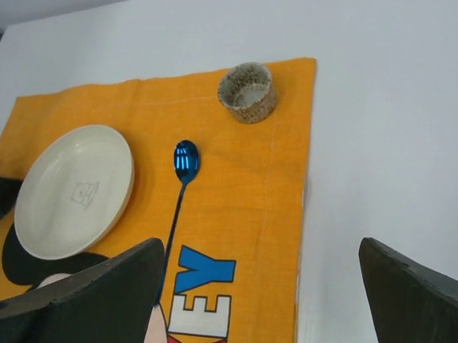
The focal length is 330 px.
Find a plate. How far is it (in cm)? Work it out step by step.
Location: (77, 186)
Edge pixels: (22, 245), (126, 141)
Apparent size = √((126 − 22)² + (245 − 141)²) = 147 px
Real size ≈ 20.1 cm
Distance from the camera = focal length × real size / apparent size = 330 × 20.1 / 147 = 45.1 cm
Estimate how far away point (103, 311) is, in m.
0.094
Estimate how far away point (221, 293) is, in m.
0.358
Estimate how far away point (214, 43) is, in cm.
50.8
